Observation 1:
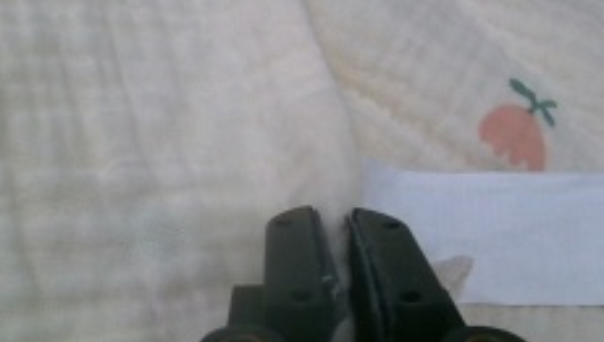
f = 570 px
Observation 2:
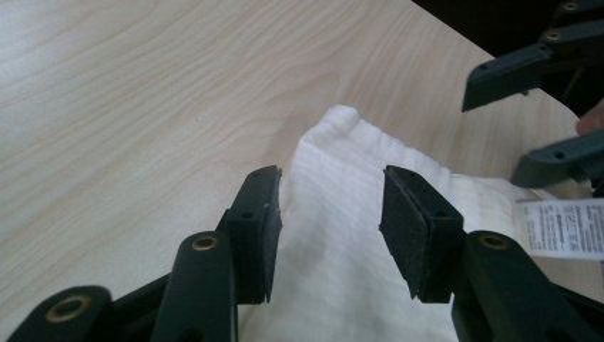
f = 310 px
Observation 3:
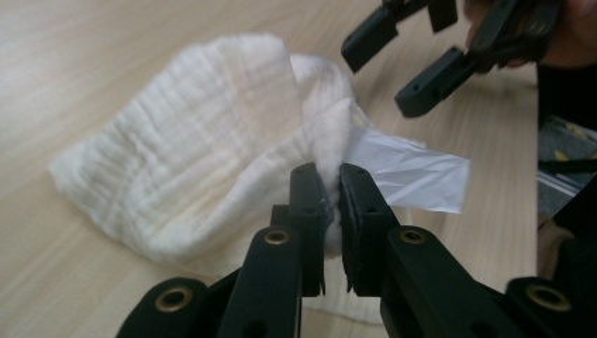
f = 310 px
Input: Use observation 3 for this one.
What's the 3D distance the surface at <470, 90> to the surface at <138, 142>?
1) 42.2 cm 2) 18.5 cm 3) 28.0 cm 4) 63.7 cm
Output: 3) 28.0 cm
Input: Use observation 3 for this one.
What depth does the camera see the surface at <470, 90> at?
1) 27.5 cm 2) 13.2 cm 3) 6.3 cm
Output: 1) 27.5 cm
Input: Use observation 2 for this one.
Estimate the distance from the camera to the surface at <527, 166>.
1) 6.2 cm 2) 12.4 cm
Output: 2) 12.4 cm
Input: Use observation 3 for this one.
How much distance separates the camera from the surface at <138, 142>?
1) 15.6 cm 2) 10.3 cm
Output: 2) 10.3 cm
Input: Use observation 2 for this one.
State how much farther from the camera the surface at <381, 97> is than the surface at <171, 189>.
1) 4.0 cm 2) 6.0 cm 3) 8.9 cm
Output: 3) 8.9 cm
